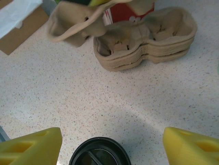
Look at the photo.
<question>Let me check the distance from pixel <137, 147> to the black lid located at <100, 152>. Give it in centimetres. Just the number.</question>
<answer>12.9</answer>
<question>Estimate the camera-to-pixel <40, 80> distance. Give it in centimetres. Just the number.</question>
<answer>40.0</answer>
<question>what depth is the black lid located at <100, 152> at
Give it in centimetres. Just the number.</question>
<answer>17.7</answer>
